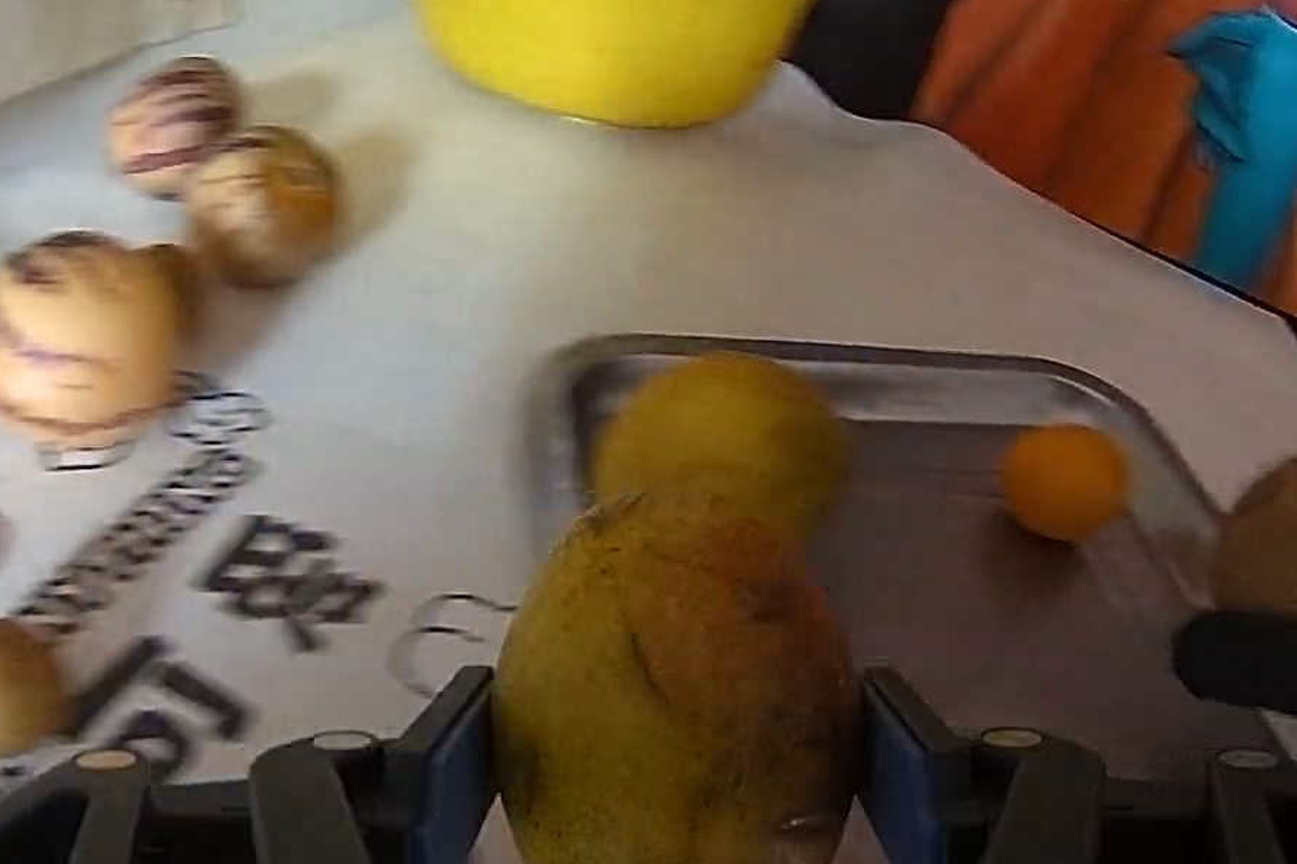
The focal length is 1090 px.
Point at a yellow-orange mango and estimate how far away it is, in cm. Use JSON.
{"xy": [674, 734], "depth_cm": 11.7}
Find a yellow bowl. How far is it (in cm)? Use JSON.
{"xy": [623, 18], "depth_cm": 39.4}
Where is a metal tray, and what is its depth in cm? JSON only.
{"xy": [959, 632], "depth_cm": 26.0}
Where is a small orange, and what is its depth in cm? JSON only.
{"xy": [1065, 481], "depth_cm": 28.2}
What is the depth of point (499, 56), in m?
0.421
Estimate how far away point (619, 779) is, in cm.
11.7
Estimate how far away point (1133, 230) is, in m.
0.773
